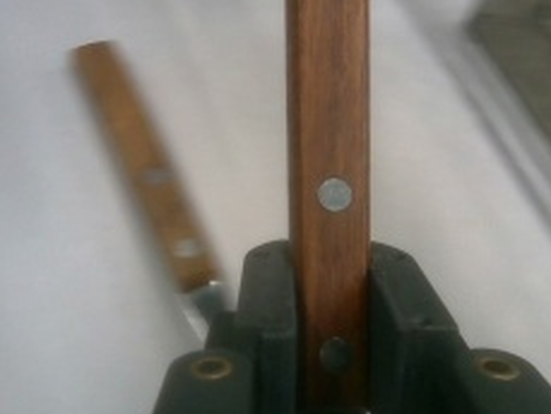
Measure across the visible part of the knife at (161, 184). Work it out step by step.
Real size ~ 1.5 cm
Endpoints: (136, 196), (180, 176)
Apparent size = sqrt((180 - 136)**2 + (196 - 176)**2) = 48 px
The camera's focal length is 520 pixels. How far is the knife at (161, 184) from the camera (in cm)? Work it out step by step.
Distance = focal length * real size / apparent size = 520 * 1.5 / 48 = 16.2 cm
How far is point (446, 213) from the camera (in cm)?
19.2
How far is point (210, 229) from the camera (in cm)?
17.0
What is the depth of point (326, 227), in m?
0.089
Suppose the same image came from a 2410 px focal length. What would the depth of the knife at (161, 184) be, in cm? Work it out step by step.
Distance = focal length * real size / apparent size = 2410 * 1.5 / 48 = 75.3 cm
